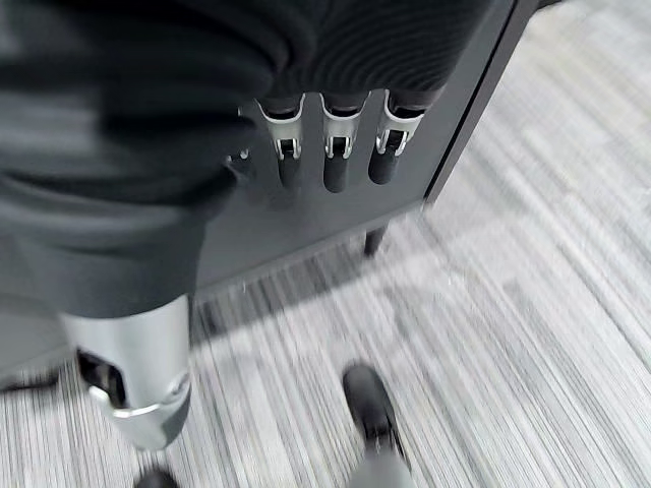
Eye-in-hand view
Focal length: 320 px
Work out how far the spot at pixel x=166, y=361 is from the camera's viewpoint. Measure in cm. Number only.
7.6
Work out how far the spot at pixel x=577, y=146 is from the camera's viewpoint. Measure in cm. Number only.
70.1
Work out how far the spot at pixel x=322, y=233 is from the camera's viewpoint. Measure in cm. Number only.
36.7
Work out how far the spot at pixel x=450, y=434 is from the camera's viewpoint. Measure in cm. Number only.
53.2
Work out how far the spot at pixel x=549, y=256 is from the camera's viewpoint. Measure in cm. Number only.
62.2
Work out how far the spot at pixel x=474, y=336 is from the camera's viewpoint. Measure in cm. Number only.
58.3
Work out how far the spot at pixel x=185, y=129 is from the camera's viewpoint. Measure in cm. Number only.
5.4
If I drew a straight line from the spot at pixel x=185, y=129 to the spot at pixel x=577, y=146, how long would it be? Measure in cm. Number only.
91.3
